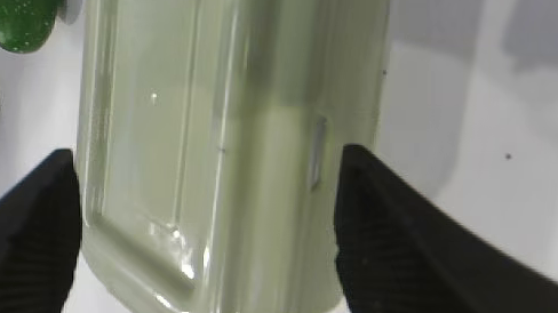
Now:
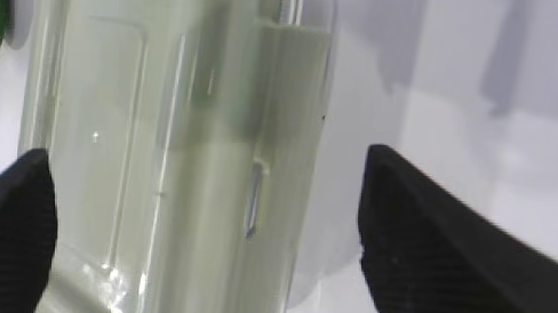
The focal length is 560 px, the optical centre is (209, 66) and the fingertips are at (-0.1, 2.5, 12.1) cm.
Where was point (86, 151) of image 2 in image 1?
[145, 113]
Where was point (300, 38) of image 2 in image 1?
out of view
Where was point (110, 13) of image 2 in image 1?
out of view
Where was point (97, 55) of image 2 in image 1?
[151, 18]
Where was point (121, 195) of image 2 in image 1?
[182, 156]
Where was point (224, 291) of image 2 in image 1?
[291, 246]
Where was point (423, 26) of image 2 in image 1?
out of view
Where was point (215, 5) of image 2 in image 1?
out of view
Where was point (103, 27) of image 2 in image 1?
out of view
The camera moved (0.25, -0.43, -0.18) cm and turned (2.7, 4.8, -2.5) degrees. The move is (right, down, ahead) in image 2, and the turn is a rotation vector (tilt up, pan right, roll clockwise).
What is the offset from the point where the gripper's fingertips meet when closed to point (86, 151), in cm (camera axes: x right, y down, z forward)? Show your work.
Match in image 1: (145, 113)
Lens distortion: small
Corrected for the turn = (145, 113) rotated by (-2.7, -4.8, 2.5) degrees = (94, 137)
Disparity in y = 137 − 151 = -14 px
Pixels from centre = 137 − 66 = 71 px
Depth = (focal length × move down − pixels from centre × move ahead) / disparity = (560 × (-0.43) − 71 × (-0.18)) / (-14) = (-240.8 − (-12.78)) / (-14) = -228.02 / (-14) = 16.3 cm
Right of the camera = (x − centre x) × depth / focal length = (86 − 209) × 16.3 / 560 = -3.6 cm
Down from the camera = (y − centre y) × depth / focal length = (151 − 66) × 16.3 / 560 = 2.5 cm
Offset = (right, down, depth) − fingertips = (-3.6, 2.5, 16.3) − (-0.1, 2.5, 12.1) = (-3.5, 0.0, 4.2) cm
Is that point where the fingertips would close? no
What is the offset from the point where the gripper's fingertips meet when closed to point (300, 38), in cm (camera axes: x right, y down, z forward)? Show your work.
Match in image 1: out of view, so can't triangulate
Depth ≈ 13.1 cm
Right of the camera = (x − centre x) × depth / focal length = (300 − 209) × 13.1 / 560 = 2.1 cm
Down from the camera = (y − centre y) × depth / focal length = (38 − 66) × 13.1 / 560 = -0.7 cm
Offset = (right, down, depth) − fingertips = (2.1, -0.7, 13.1) − (-0.1, 2.5, 12.1) = (2.2, -3.2, 1.0) cm
Is that point where the fingertips would close? no
